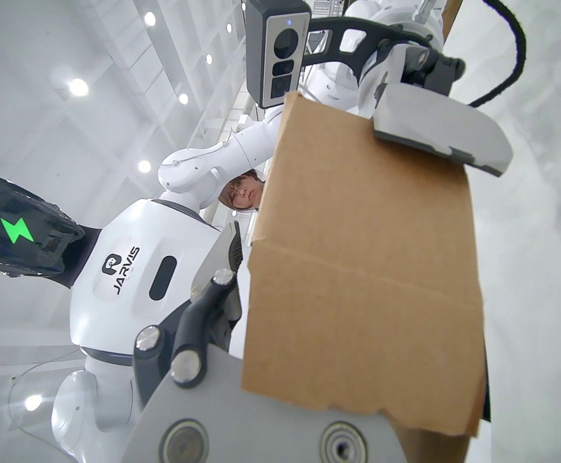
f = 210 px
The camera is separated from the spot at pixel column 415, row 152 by 8.6cm.
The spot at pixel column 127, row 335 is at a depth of 29.7cm.
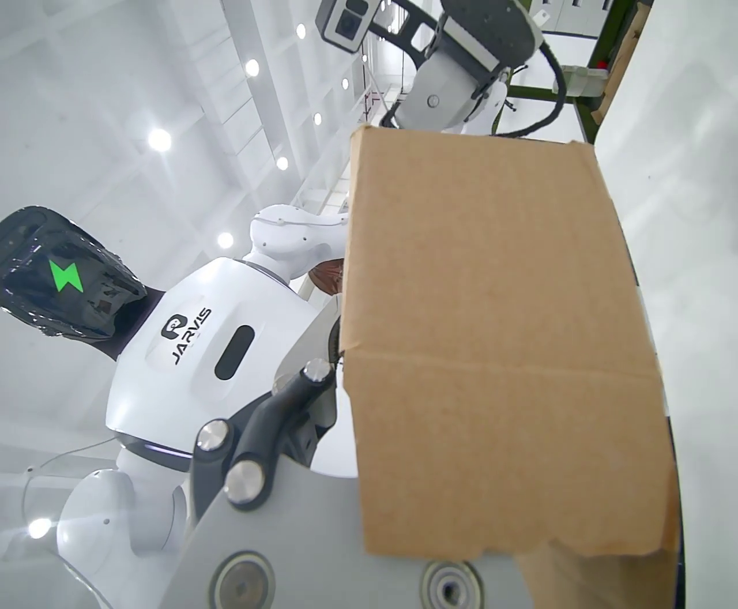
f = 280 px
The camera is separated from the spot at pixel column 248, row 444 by 6.4cm.
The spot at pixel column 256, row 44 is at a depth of 381.8cm.
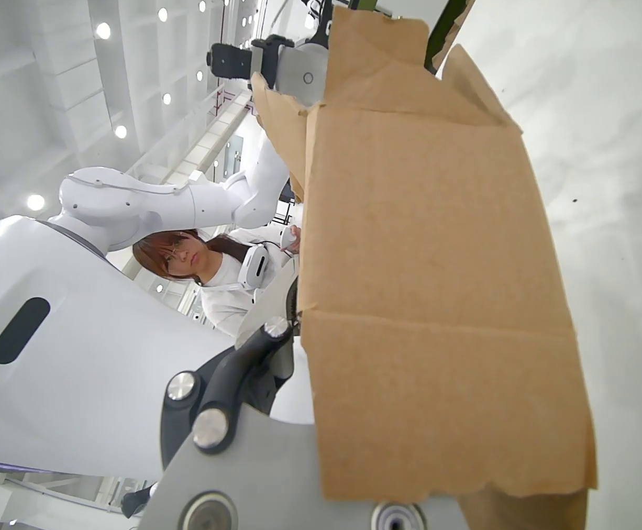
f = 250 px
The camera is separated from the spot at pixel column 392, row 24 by 7.8cm.
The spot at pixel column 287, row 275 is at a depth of 11.1cm.
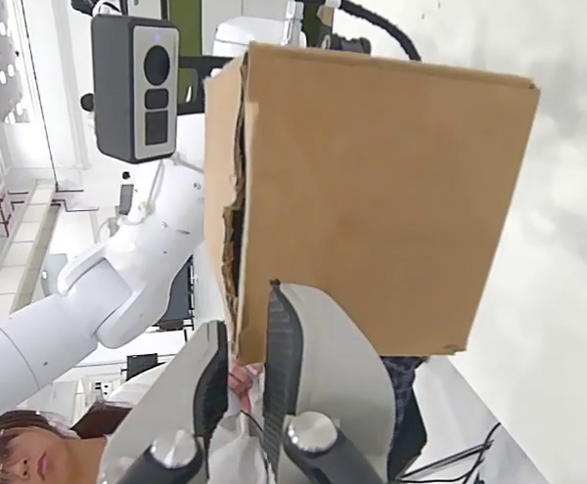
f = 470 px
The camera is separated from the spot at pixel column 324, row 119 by 12.3cm.
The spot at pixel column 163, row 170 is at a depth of 42.8cm.
